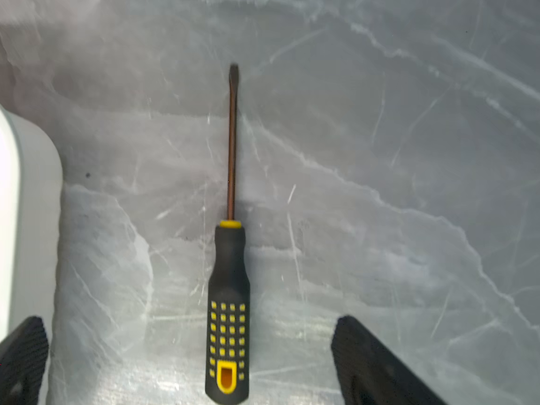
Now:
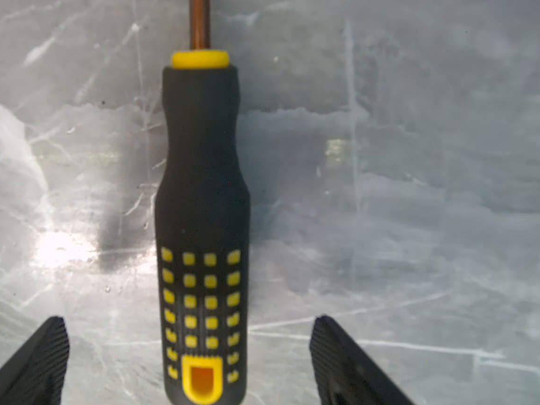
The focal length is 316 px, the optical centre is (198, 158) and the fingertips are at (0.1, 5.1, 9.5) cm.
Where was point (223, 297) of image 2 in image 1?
[237, 327]
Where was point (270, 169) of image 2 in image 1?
[260, 274]
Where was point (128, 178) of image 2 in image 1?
[193, 275]
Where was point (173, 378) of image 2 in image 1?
[212, 376]
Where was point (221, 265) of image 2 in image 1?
[237, 310]
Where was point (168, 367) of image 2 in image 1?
[209, 370]
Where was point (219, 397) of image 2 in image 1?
[234, 388]
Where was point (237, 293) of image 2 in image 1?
[244, 327]
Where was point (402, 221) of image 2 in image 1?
[325, 307]
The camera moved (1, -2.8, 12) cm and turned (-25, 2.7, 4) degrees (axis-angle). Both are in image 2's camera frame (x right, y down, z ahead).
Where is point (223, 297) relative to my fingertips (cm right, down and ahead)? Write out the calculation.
In image 1: (237, 327)
Lens distortion: small, but non-square pixels can throw off triangulation
Depth by eye ≈ 7.8 cm
Right of the camera ≈ 0.6 cm
Down from the camera ≈ 3.2 cm
Offset = (right, down, depth) - fingertips = (0.6, 3.2, 7.8) - (0.1, 5.1, 9.5) = (0.5, -1.9, -1.7) cm
If I closed now, would that point be between the fingertips? no
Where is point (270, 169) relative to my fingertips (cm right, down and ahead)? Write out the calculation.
In image 1: (260, 274)
Lens distortion: small, but non-square pixels can throw off triangulation
Depth by eye ≈ 9.3 cm
Right of the camera = (x - centre x) × depth / focal length = (270 - 198) × 9.3 / 316 = 2.1 cm
Down from the camera = (y - centre y) × depth / focal length = (169 - 158) × 9.3 / 316 = 0.3 cm
Offset = (right, down, depth) - fingertips = (2.1, 0.3, 9.3) - (0.1, 5.1, 9.5) = (2.0, -4.8, -0.2) cm
If I closed now, would that point be between the fingertips? no
